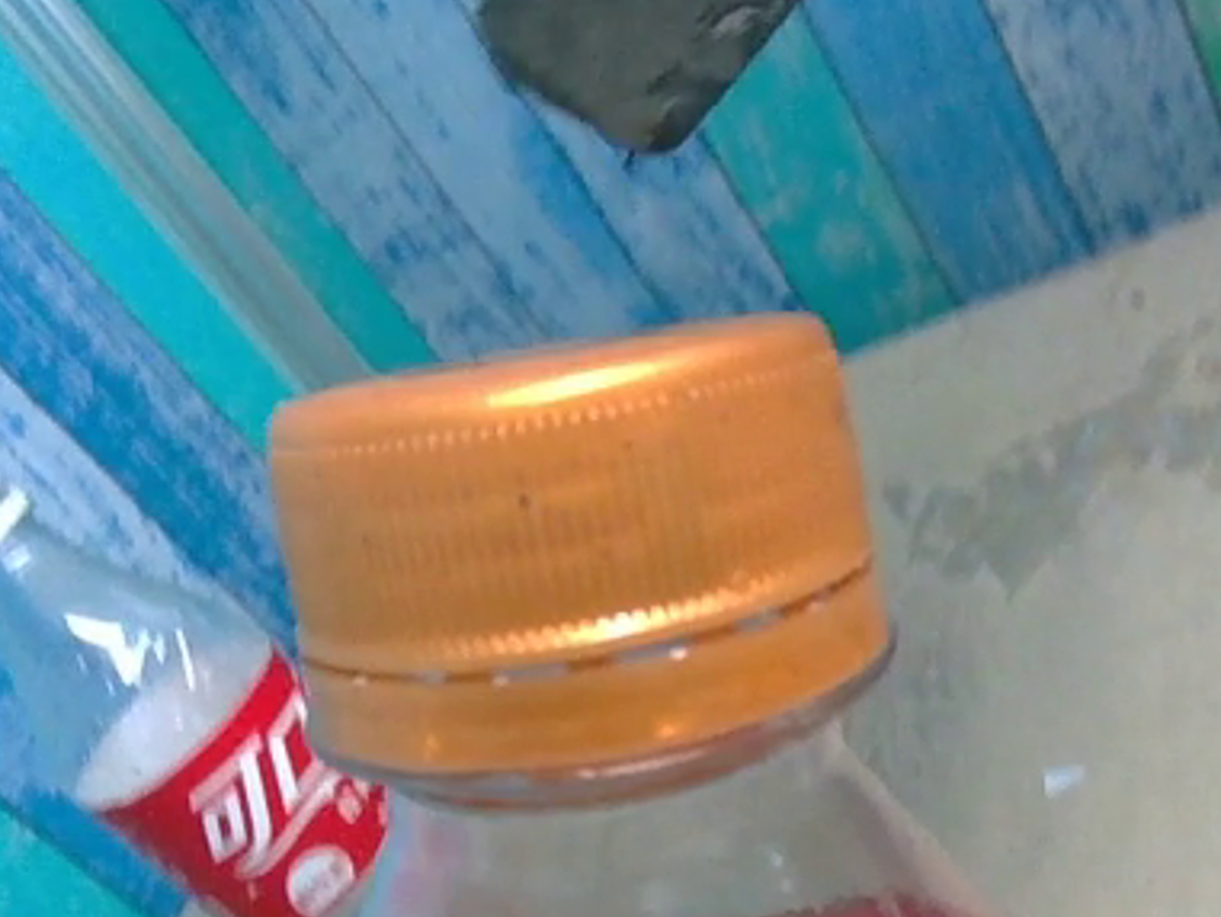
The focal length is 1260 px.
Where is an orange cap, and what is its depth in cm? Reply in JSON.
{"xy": [572, 556], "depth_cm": 5.3}
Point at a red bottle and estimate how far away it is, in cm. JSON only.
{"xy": [165, 706], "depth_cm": 33.9}
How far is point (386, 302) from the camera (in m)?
0.822
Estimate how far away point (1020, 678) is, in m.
0.438
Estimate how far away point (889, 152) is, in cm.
67.6
